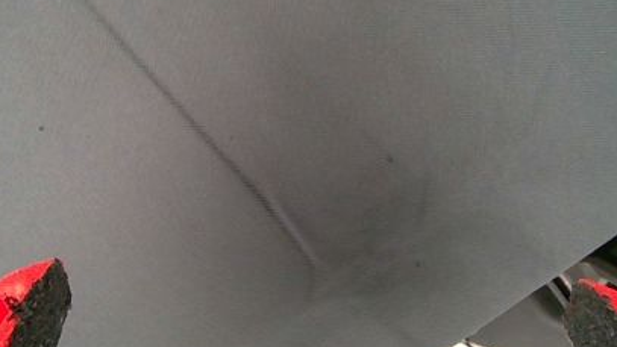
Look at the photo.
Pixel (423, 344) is 0.0 cm above the work surface.
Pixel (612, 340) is 13.1 cm above the work surface.
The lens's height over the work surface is 20.5 cm.
